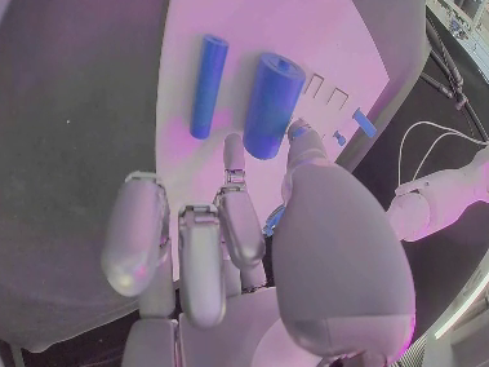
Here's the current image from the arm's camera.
How wide should I open the fingers to get around the thick blue cylinder at (278,84)? Give it in mm.
=> Somewhere near 28 millimetres.
How far does the thick blue cylinder at (278,84) lie from the point of view of this shot? Give it in mm.
=> 98 millimetres.
